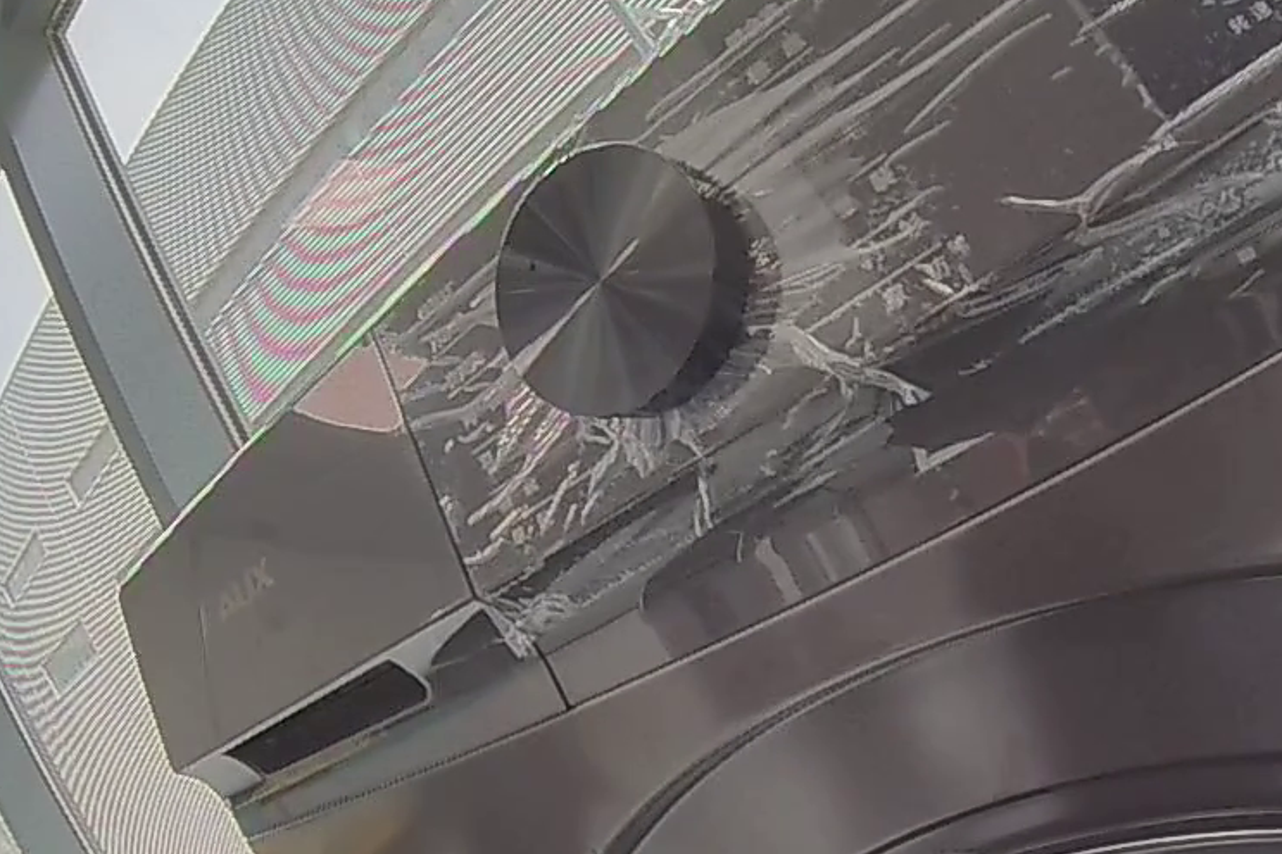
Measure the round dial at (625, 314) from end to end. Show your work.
True size ≈ 5.8 cm
Edge pixels: (625, 144), (625, 416)
Apparent size = 416 − 144 = 272 px
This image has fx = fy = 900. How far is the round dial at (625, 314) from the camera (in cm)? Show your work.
Distance = focal length × true size ÷ apparent size = 900 × 5.8 ÷ 272 = 19.2 cm
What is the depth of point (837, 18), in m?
0.17
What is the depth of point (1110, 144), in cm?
14.2
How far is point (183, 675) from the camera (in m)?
0.33
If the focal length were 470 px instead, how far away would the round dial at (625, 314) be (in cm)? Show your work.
Distance = focal length × true size ÷ apparent size = 470 × 5.8 ÷ 272 = 10.0 cm
